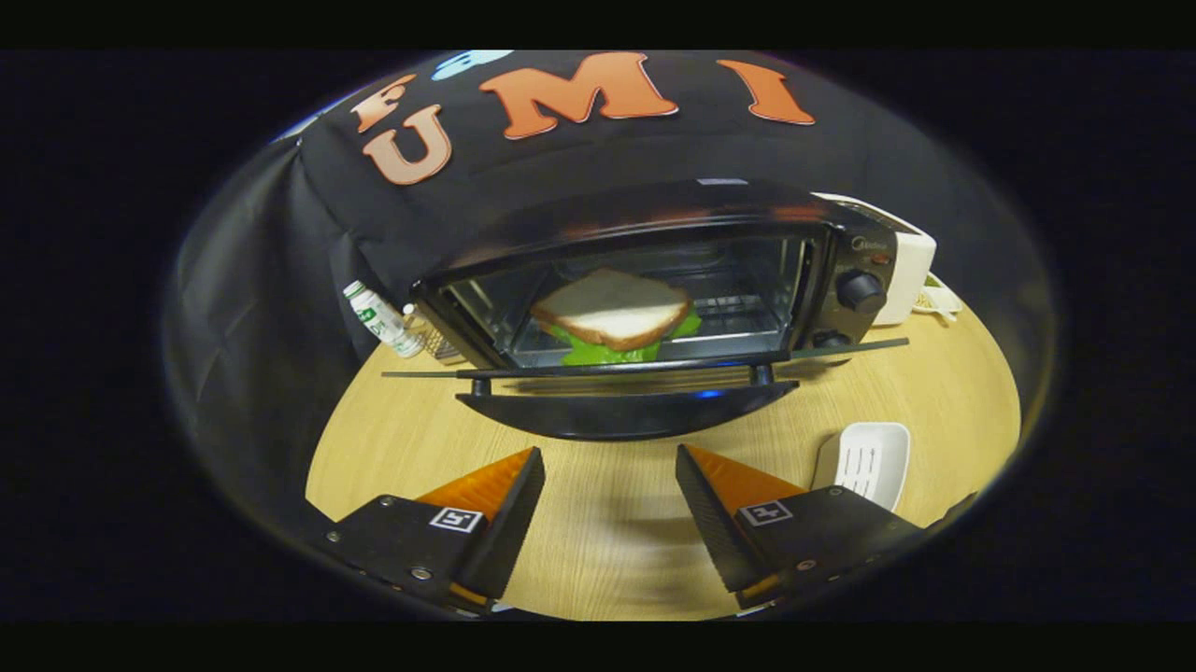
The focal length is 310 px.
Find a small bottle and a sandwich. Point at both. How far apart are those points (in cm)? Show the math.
Small bottle: pixel (379, 315), depth ≈ 41.0 cm
Sandwich: pixel (617, 311), depth ≈ 25.5 cm
Gap in the image plane ≈ 39.0 cm
Depth gap = 41.0 − 25.5 = 15.5 cm
Total distance = √(gap in the image plane² + depth gap²) = √(39.0² + 15.5²) = 42.0 cm
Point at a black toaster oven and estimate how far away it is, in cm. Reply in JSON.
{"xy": [816, 278], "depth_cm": 15.5}
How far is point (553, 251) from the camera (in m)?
0.17
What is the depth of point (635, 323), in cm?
24.1
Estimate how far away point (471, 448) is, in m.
0.31
